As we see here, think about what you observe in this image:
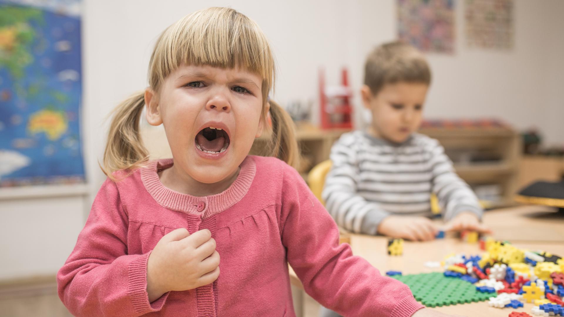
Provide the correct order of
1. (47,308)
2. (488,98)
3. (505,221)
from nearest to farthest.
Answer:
(505,221)
(47,308)
(488,98)

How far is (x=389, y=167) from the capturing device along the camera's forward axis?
1.39 m

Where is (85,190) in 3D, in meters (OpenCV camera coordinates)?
(-1.20, 0.20, 2.61)

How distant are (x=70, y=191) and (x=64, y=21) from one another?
1.00 metres

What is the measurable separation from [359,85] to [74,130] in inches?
81.0

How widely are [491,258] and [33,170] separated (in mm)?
2519

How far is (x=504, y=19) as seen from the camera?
3896mm

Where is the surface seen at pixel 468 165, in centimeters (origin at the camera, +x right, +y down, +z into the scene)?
(145, 5, 333)

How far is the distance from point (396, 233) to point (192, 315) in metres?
0.59

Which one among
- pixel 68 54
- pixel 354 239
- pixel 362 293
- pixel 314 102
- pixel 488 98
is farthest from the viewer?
pixel 488 98

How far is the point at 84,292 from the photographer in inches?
23.3

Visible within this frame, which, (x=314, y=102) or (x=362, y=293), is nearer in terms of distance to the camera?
(x=362, y=293)

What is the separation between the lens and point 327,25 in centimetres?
325

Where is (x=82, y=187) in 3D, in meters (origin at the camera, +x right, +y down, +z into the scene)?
(-1.21, 0.18, 2.60)

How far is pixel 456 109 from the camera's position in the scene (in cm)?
371

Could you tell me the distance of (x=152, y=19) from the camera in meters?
2.75

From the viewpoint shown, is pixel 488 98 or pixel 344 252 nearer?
pixel 344 252

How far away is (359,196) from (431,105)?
263 centimetres

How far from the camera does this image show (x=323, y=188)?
1.28 metres

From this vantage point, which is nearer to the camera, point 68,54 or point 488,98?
point 68,54

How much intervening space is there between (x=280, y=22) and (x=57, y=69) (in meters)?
1.50

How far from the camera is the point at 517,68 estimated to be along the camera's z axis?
3.97 meters

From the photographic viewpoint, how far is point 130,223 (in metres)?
0.65
